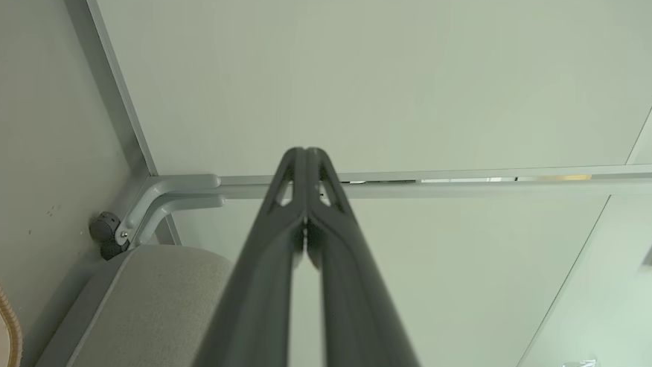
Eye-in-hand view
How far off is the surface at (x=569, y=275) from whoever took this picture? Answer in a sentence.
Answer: That's 115.7 centimeters.
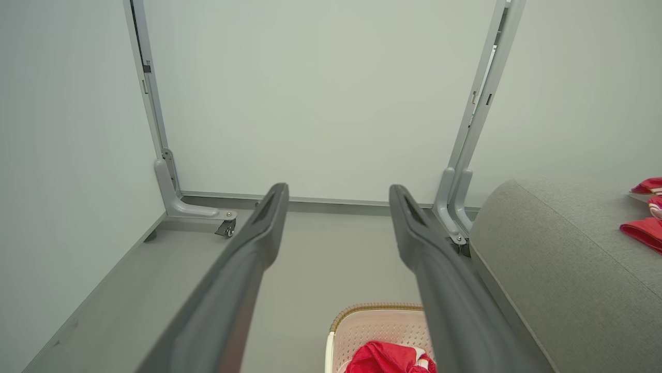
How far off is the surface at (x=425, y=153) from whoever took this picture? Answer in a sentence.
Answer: That's 87.2 centimeters.
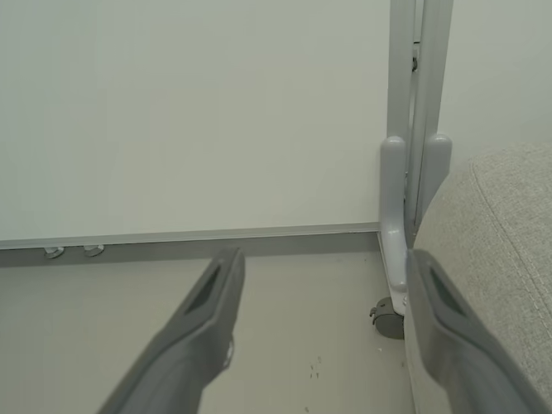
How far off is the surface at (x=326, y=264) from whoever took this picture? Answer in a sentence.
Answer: That's 73.5 centimeters.
